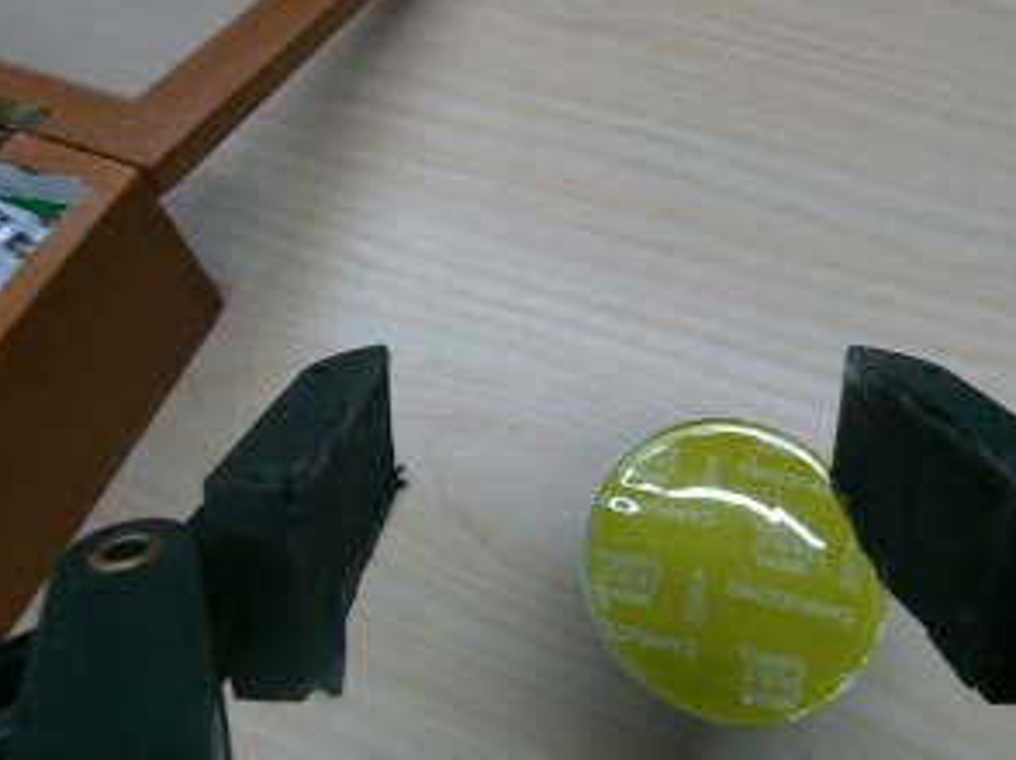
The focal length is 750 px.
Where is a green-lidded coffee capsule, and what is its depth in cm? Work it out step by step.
Location: (734, 595)
Opposite edges: (660, 437), (791, 715)
Span in the image = √((791 - 660)² + (715 - 437)²) = 307 px
Physical span ≈ 5.0 cm
Depth = focal length × physical span / span in the image = 750 × 5.0 / 307 = 12.2 cm
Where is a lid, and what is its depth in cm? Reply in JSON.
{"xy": [153, 126], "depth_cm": 16.1}
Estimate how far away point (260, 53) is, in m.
0.182
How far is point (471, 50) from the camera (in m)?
0.245
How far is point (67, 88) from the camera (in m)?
0.168
